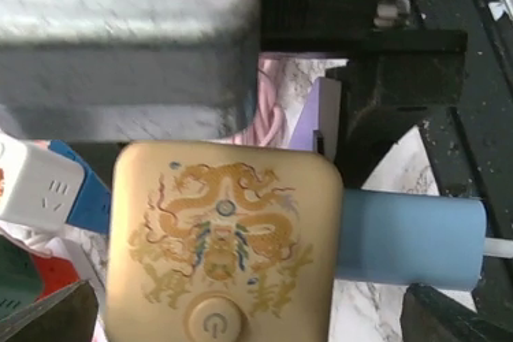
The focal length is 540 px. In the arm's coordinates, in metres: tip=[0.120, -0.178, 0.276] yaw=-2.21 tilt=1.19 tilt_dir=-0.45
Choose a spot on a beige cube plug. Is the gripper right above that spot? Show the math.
Beige cube plug: at (225, 230)
Spot straight below the gripper: (250, 301)
Offset right in the picture ≈ 0.006 m (measured parallel to the ground, though from here the point appears left of the landing spot)
Offset up in the picture ≈ 0.013 m
Picture right, in the arm's axes = (cos(yaw), sin(yaw)) = (cos(-2.21), sin(-2.21)) = (-0.597, -0.803)
Picture up, in the arm's axes = (-sin(yaw), cos(yaw)) = (0.803, -0.597)
Move = offset right × picture right + offset up × picture up = 0.006 × (-0.597, -0.803) + 0.013 × (0.803, -0.597) = (0.007, -0.013) m
New position = tip + move = (0.120, -0.178) + (0.007, -0.013) = (0.127, -0.191) m
Distance to move = √(0.007² + (-0.013)²) = 0.015 m
Lined up (within 0.02 m)? 0.015 < 0.02, so yes
